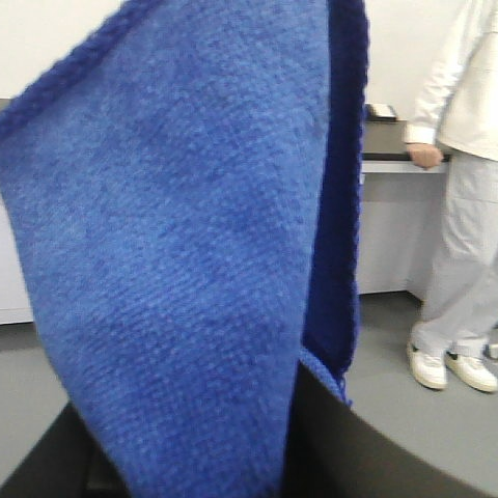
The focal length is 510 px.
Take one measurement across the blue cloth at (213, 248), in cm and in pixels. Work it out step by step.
Actual size ≈ 7.2 cm
Edge pixels: (18, 248), (356, 248)
Apparent size = 356 - 18 = 338 px
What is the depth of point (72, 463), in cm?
7.4
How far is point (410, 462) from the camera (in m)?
0.066
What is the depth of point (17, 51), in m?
1.840
